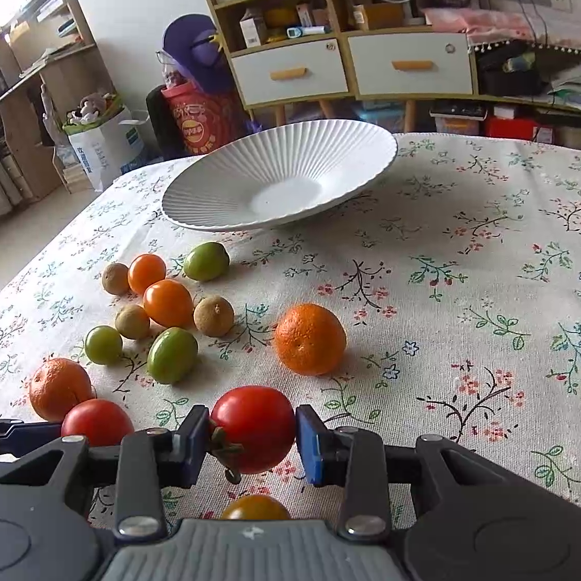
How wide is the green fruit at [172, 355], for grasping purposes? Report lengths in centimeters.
For the green fruit at [172, 355], the width is 3.4 centimeters.
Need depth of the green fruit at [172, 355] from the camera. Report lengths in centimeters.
Measured from the camera, the green fruit at [172, 355] is 21.2 centimeters away.
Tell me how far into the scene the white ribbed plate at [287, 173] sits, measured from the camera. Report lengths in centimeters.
Relative to the camera, the white ribbed plate at [287, 173] sits at a depth of 35.2 centimeters.
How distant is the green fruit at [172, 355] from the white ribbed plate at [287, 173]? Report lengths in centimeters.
In the real scene, the white ribbed plate at [287, 173] and the green fruit at [172, 355] are separated by 22.9 centimeters, point to point.
